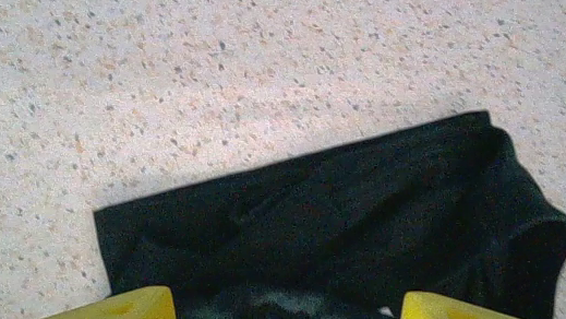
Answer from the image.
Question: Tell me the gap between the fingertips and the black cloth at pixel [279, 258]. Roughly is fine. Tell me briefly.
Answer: Around 10 cm to the black cloth at pixel [279, 258].

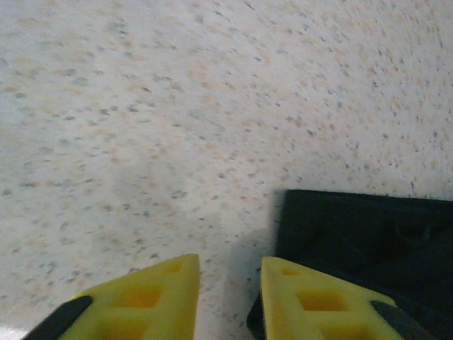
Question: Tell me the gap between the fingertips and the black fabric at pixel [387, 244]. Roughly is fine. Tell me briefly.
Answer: Around 10 cm to the black fabric at pixel [387, 244].

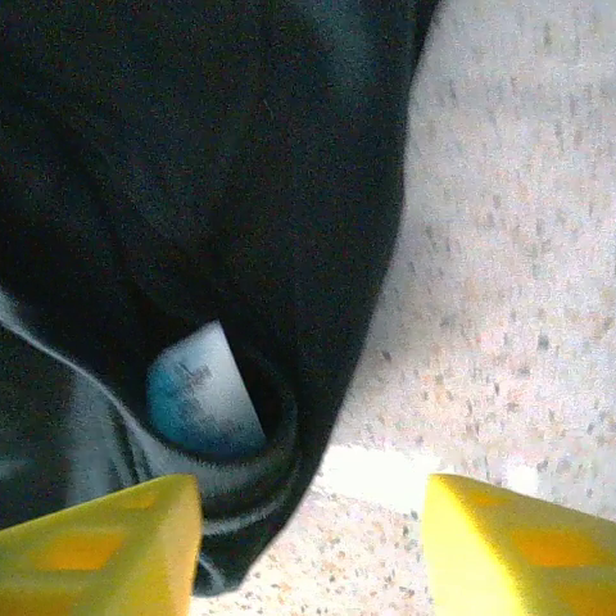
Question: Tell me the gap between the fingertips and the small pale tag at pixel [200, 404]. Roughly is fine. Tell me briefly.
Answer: Around 5 cm to the small pale tag at pixel [200, 404].

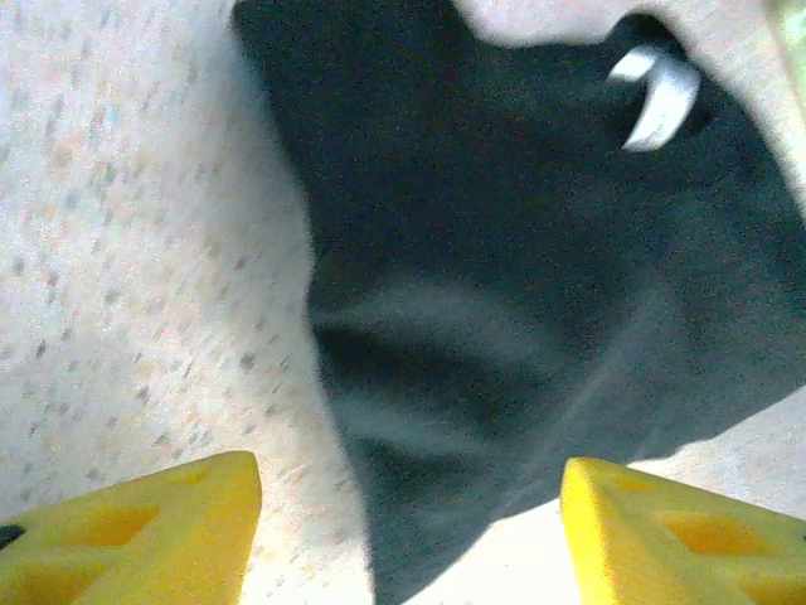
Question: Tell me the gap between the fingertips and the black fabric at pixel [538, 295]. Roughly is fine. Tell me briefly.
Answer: Around 7 cm to the black fabric at pixel [538, 295].

